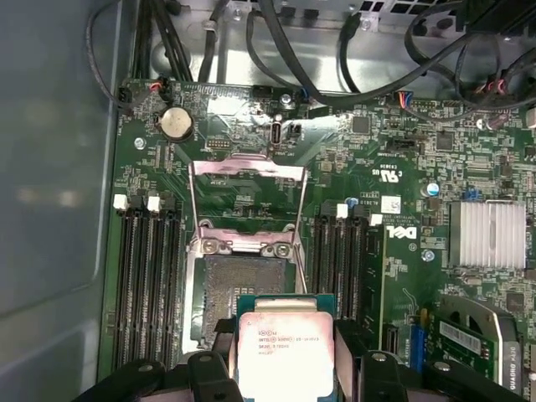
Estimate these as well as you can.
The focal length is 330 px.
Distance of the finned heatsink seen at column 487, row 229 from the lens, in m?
Around 0.214 m.

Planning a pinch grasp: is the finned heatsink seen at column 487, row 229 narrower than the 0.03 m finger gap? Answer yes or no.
No

